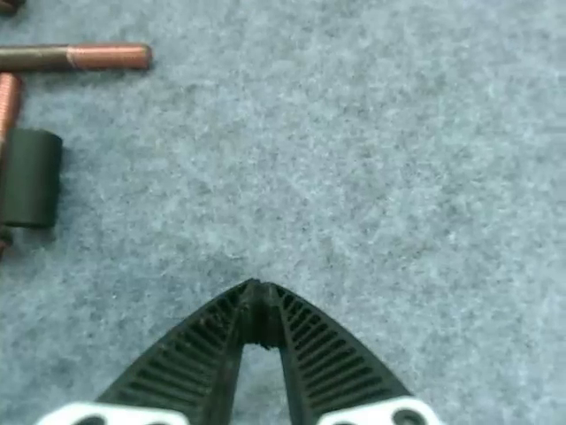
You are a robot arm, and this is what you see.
Q1. From where this photo was taken, how far away is the sleeve at (32, 177) in cm?
A1. 14.2 cm

Q2. Quick one: depth of the bolt at (76, 57) in cm?
A2. 15.4 cm

Q3. What is the distance between the camera and the spot at (20, 211) in cm?
A3. 13.9 cm

Q4. Compute the depth of the spot at (250, 150) in camera coordinates. Measure in cm.
A4. 15.1 cm

Q5. Can you tell how far the spot at (217, 236) is from the camera in cm?
A5. 14.6 cm

Q6. How far is the bolt at (76, 57) from the spot at (117, 197) in cm?
A6. 5.6 cm

